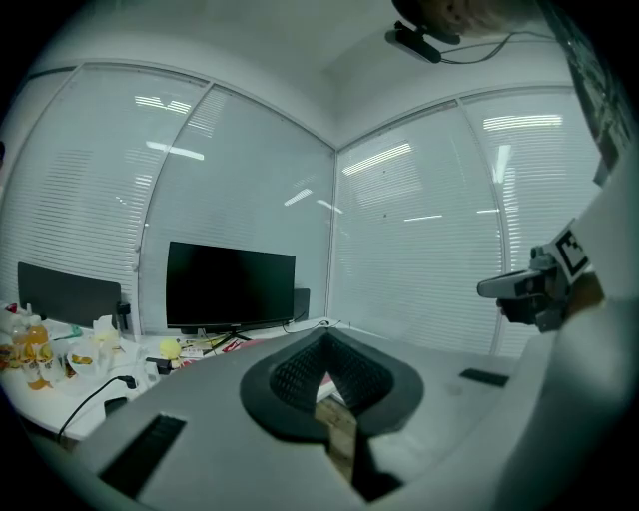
How much farther off is the point at (x=333, y=126) than the black monitor at (x=230, y=284)? Give it in cm.
Answer:
80.3
Find the distance between the point at (x=385, y=149) and the camera. Give it in cm.
Answer:
100.3
Nearer to camera: the point at (x=329, y=115), or the point at (x=385, y=309)?
Answer:
point at (x=385, y=309)
Of the point at (x=410, y=274) and the point at (x=368, y=388), which one is farther from the camera?
Answer:
point at (x=410, y=274)
Quick one: depth of the point at (x=359, y=199)? Give it in cm.
Answer:
115.7
